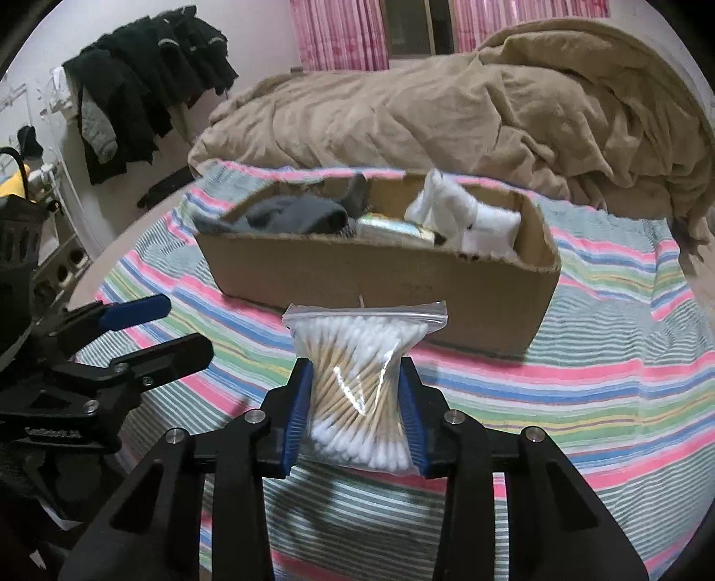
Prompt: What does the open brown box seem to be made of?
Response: It seems to be made of cardboard.

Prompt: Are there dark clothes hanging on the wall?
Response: Yes, dark clothes are hanging on the wall at the upper left.

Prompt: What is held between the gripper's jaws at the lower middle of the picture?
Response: A clear bag of cotton swabs

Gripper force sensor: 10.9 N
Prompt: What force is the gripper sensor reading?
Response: 10.9 N

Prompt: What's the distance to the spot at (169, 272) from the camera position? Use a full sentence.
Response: The spot at (169, 272) is at a depth of 11.9 inches.

